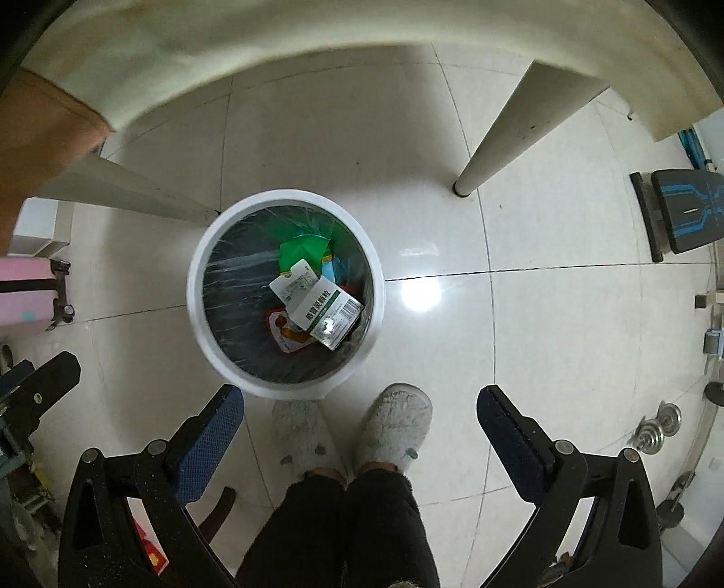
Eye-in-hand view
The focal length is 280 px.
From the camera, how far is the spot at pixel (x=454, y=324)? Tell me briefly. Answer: 53.0 cm, roughly.
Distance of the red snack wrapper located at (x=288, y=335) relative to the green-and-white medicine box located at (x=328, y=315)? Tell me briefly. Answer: I get 10.9 cm.
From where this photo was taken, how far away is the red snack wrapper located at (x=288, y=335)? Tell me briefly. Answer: The depth is 41.9 cm.
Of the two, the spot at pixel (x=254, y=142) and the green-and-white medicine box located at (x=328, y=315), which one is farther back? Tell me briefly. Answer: That would be the spot at pixel (x=254, y=142).
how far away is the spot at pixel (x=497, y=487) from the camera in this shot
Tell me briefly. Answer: About 55.4 cm from the camera.
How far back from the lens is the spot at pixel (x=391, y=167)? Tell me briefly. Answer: Estimated at 51.3 cm.
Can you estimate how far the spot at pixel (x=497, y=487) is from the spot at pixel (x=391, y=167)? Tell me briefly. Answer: About 81.2 cm apart.
